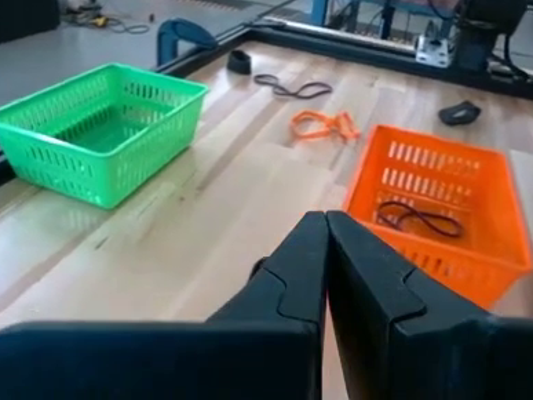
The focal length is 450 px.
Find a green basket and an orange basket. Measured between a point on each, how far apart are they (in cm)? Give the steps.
Green basket: pixel (94, 133), depth ≈ 42.0 cm
Orange basket: pixel (424, 171), depth ≈ 38.7 cm
Gap in the image plane ≈ 30.3 cm
Depth gap = 42.0 - 38.7 = 3.3 cm
Distance = √(gap in the image plane² + depth gap²) = √(30.3² + 3.3²) = 30.5 cm
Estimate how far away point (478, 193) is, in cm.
37.6
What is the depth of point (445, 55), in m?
0.731
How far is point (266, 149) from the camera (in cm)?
44.3
